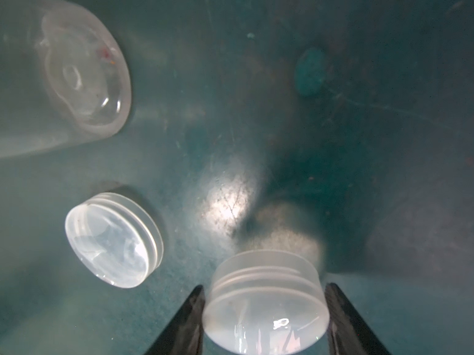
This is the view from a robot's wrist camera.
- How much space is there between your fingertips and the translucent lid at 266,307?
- 0.020 m
